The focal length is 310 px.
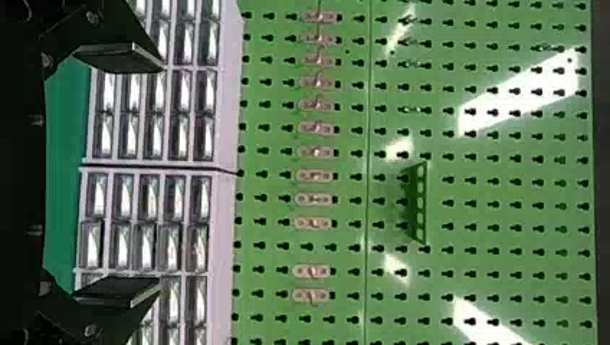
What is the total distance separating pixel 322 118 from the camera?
2.178 feet

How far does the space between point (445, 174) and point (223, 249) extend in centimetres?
47.6

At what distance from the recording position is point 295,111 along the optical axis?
66.4cm

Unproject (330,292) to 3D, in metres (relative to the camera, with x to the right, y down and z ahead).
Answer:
(0.051, 0.251, 0.663)

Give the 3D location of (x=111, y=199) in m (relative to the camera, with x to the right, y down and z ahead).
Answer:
(-0.309, 0.038, 0.490)

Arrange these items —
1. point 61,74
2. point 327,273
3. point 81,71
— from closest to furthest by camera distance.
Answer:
1. point 61,74
2. point 81,71
3. point 327,273

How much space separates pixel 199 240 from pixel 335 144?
1.103ft

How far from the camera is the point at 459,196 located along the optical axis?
659 mm

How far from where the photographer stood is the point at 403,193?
25.87 inches

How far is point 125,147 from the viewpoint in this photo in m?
0.51

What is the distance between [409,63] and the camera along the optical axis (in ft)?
2.23

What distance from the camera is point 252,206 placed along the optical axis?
65.1 cm

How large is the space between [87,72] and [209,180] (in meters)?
0.27

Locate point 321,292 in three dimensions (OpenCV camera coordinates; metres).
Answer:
(0.031, 0.242, 0.640)

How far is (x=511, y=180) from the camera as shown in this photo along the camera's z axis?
2.195ft

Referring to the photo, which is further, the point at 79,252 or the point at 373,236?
the point at 373,236

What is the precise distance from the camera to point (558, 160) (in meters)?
0.68

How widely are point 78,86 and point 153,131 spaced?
0.14 m

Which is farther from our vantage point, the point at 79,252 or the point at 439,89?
the point at 439,89

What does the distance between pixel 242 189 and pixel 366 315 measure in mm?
368

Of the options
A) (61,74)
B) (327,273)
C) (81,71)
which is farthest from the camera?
(327,273)

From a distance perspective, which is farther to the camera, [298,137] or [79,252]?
[298,137]

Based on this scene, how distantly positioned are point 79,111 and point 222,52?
0.25 meters
